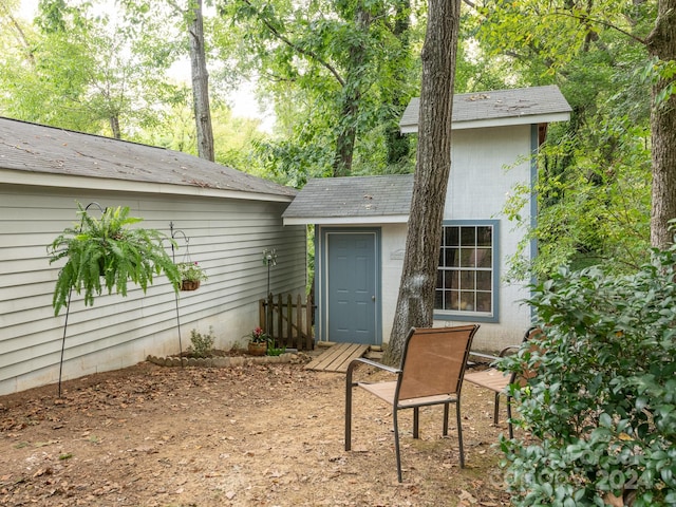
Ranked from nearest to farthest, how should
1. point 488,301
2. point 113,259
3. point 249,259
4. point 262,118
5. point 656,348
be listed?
point 656,348, point 113,259, point 488,301, point 249,259, point 262,118

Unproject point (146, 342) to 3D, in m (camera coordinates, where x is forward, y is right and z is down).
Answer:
(7.60, -3.00, 1.40)

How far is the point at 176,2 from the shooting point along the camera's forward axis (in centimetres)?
1552

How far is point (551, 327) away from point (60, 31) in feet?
54.1

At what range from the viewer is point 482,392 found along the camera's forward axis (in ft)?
19.7

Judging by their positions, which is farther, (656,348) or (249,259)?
(249,259)

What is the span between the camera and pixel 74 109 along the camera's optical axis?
1708 centimetres

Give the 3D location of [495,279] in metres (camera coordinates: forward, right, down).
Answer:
(8.71, 2.83, 0.46)

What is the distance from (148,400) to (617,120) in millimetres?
6221

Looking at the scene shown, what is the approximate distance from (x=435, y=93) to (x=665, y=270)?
17.2 feet

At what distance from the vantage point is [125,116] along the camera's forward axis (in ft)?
61.3

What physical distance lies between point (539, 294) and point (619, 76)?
8.10 meters

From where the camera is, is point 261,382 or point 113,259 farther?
point 261,382

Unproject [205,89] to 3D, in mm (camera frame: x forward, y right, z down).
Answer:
(15320, -4185, -5186)

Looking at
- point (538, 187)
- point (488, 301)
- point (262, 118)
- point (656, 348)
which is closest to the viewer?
point (656, 348)

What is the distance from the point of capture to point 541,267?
6.75 metres

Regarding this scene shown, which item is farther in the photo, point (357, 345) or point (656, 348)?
point (357, 345)

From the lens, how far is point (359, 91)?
14.3 meters

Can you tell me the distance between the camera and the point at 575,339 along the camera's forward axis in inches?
82.7

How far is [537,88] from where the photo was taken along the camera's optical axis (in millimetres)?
9773

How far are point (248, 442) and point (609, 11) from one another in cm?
676

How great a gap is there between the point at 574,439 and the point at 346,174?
1318cm

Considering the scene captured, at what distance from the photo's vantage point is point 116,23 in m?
17.3
